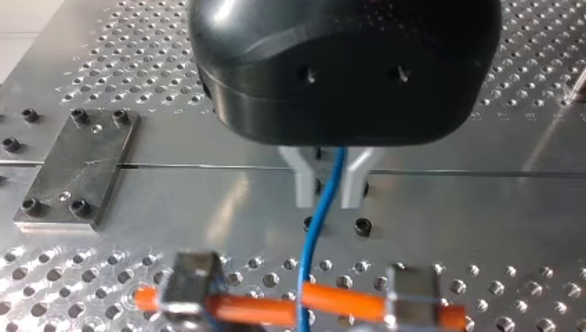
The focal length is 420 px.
Operator: What's the distance from my viewpoint to point (507, 100)? Answer in a sentence.
Robot: It's about 31.9 centimeters away.
Operator: Point (71, 15) is how far from point (505, 101)? Tell me briefly.
Robot: Somewhere around 39.7 centimeters.
Operator: the depth at point (173, 202)? Tell me briefly.
Robot: 26.4 centimeters, roughly.
Operator: Checking: how far is point (462, 267) from my camera right now? Tell me briefly.
Robot: Approximately 23.3 centimeters.
Operator: Need the camera-distance difference: point (71, 15) minus point (209, 188). Tell me briefly.
Robot: Around 13.6 centimeters deeper.
Operator: Are the camera and point (118, 107) separated by more than 20 centimeters?
Robot: yes
